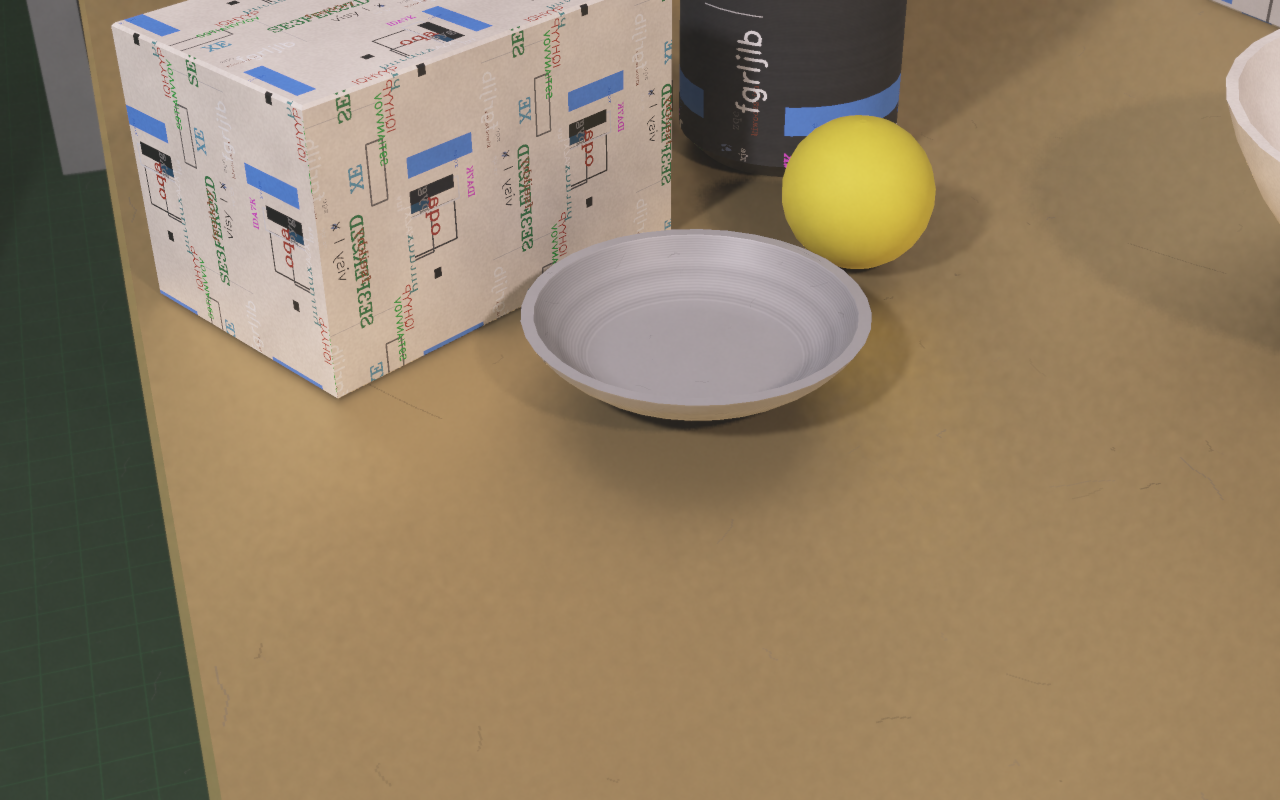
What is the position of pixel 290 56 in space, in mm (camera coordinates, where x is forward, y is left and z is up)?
(379, 78, 77)

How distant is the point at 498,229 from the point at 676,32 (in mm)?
205

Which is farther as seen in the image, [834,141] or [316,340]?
[834,141]

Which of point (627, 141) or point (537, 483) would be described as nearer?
point (537, 483)

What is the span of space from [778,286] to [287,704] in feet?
0.563

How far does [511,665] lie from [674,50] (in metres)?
0.313

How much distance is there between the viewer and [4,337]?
6.360ft

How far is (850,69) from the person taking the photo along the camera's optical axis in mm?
474

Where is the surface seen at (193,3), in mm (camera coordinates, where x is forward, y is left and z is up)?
(408, 108, 96)

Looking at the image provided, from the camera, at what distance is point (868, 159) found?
0.422 m

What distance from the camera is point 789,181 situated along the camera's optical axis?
435mm

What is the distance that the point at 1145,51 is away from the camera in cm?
57.6

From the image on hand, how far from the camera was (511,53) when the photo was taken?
395 mm

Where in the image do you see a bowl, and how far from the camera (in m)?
(696, 322), 0.417 m

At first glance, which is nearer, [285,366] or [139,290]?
[285,366]

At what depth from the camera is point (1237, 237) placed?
462mm

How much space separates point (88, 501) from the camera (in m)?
1.672

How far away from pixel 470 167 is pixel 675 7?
23.9 cm

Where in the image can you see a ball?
[858,191]
